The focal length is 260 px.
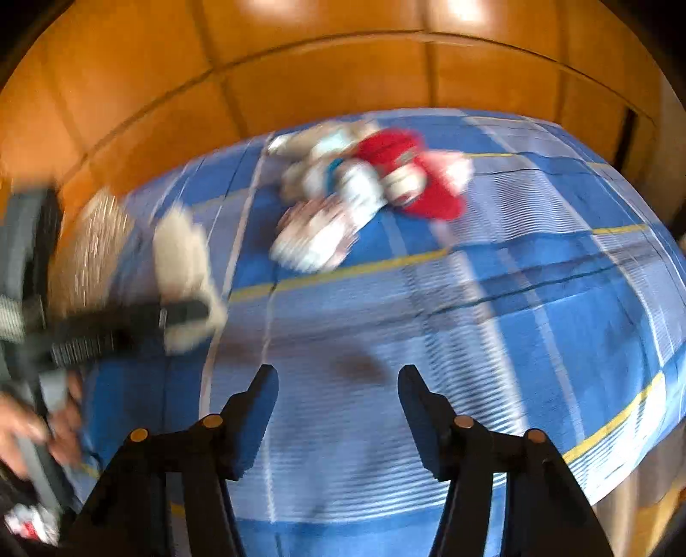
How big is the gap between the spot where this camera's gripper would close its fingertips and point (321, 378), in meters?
0.015

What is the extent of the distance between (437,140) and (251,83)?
1.129 ft

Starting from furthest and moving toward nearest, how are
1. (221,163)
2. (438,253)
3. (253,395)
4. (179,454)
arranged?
(221,163)
(438,253)
(253,395)
(179,454)

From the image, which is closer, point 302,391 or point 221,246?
point 302,391

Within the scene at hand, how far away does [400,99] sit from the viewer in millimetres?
395

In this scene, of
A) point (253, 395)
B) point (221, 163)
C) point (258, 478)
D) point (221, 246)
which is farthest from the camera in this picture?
point (221, 163)

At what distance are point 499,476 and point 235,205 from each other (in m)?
0.331

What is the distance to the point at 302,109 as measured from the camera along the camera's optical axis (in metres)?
0.401

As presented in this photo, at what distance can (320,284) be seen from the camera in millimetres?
180

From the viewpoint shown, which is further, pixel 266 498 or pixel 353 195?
pixel 353 195

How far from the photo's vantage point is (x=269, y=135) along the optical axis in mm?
396

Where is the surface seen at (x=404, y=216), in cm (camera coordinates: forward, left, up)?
(20.8, -5.6, 6.9)

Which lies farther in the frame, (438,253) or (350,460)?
(438,253)

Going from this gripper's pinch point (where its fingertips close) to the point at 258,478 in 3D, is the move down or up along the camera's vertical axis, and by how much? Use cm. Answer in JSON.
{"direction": "down", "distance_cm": 5.7}

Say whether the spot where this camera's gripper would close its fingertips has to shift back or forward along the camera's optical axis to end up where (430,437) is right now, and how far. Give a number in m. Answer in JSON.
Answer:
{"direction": "back", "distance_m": 0.056}

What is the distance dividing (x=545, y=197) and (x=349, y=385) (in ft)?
0.892

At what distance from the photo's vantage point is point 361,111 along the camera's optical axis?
415mm

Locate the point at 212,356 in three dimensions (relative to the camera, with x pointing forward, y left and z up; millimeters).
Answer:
(159, 82, -37)

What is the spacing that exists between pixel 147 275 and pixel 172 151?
373 millimetres

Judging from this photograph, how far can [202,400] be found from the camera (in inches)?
5.54

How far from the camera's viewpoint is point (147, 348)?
17.1 centimetres

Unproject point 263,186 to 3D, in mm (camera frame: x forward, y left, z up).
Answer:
(284, 86, 134)

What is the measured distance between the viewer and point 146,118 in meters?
0.330

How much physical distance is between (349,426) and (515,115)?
0.624 m

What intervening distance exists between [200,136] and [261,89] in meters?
0.155

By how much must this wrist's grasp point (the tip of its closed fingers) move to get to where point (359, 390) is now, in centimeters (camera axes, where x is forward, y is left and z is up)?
(0.3, -1.1, -1.1)

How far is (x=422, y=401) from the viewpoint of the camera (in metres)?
0.086
